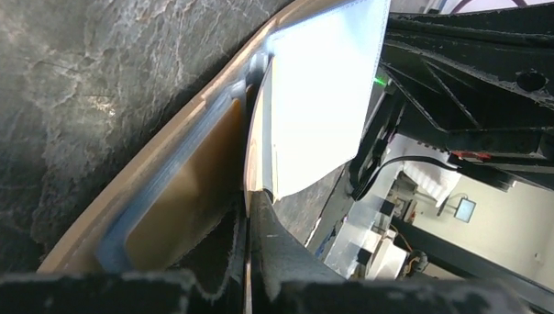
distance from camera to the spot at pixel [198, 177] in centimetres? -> 11.9
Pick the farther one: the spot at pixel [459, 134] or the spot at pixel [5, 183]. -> spot at pixel [459, 134]
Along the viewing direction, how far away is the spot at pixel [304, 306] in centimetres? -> 3.2
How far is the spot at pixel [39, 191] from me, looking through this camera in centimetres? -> 7.5
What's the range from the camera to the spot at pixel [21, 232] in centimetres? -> 7.5
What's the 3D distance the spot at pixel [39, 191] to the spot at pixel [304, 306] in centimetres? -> 6.5
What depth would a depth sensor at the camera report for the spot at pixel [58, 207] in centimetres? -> 8.1
